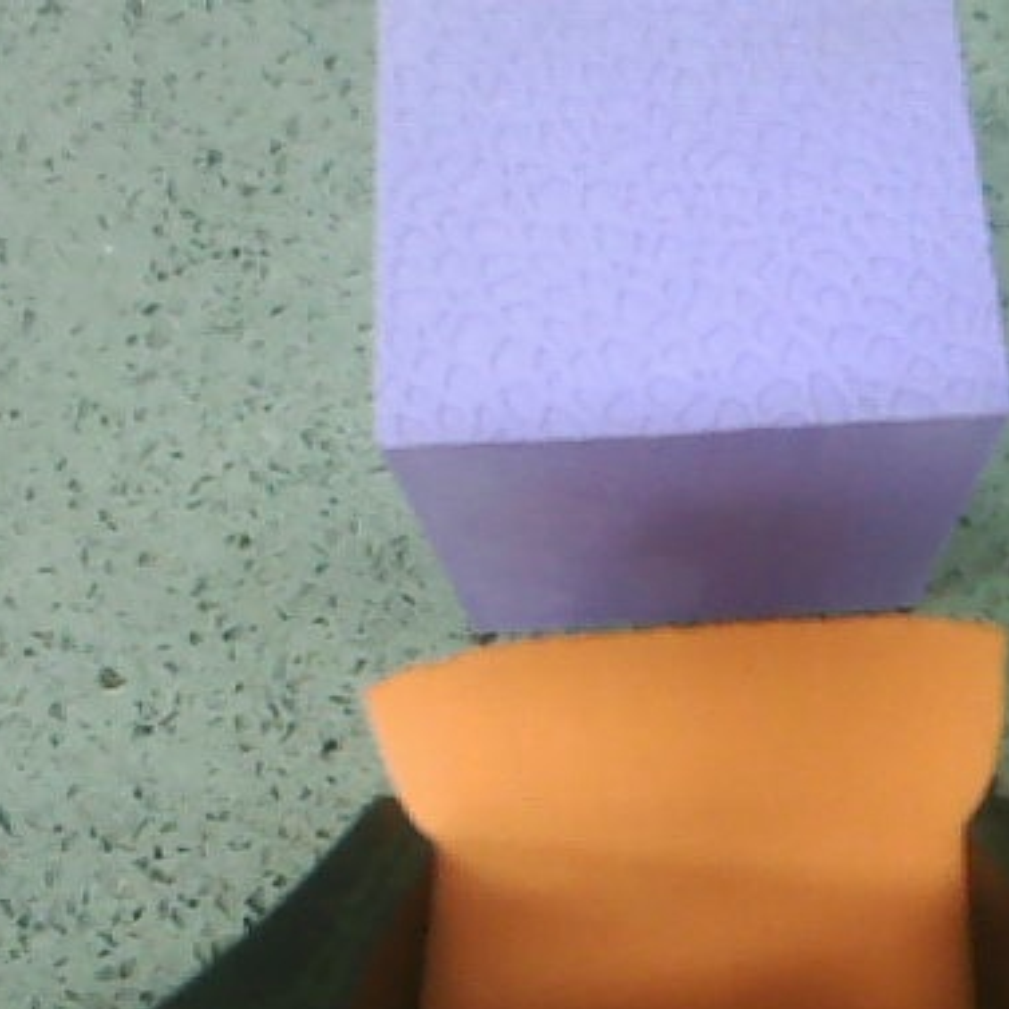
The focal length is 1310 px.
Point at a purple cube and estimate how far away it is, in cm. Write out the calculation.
Position in the image: (681, 266)
Opposite edges: (378, 315), (1002, 315)
Size in pixels = 1002 - 378 = 624 px
Actual size ~ 6.0 cm
Distance = focal length * actual size / size in pixels = 1310 * 6.0 / 624 = 12.6 cm
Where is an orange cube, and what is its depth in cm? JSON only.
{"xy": [686, 884], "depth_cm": 10.7}
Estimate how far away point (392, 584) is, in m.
0.18
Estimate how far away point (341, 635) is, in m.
0.18
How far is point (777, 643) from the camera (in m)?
0.11
